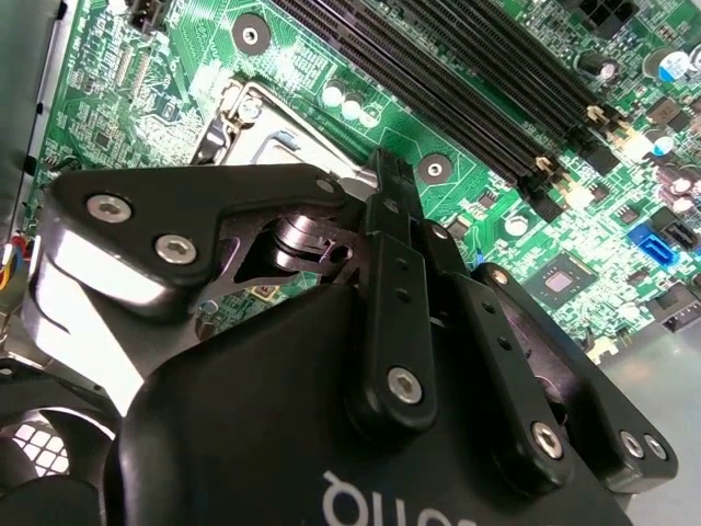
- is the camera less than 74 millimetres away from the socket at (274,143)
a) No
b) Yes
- a
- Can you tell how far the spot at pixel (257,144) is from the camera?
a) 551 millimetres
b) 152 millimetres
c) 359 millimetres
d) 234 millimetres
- b
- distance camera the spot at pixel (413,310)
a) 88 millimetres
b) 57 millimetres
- a
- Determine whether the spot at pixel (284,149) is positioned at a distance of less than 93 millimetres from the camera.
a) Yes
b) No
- b
